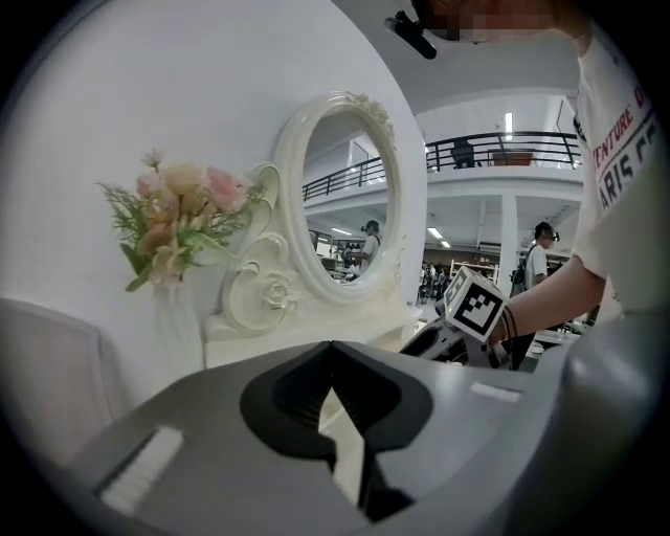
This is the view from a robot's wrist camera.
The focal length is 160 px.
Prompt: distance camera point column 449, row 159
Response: Point column 449, row 159 sits about 2.400 m away.

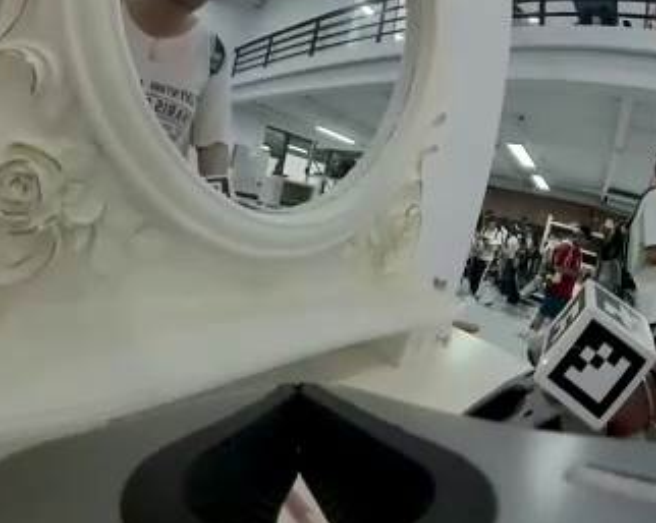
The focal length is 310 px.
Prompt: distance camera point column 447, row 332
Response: Point column 447, row 332 sits about 0.509 m away.

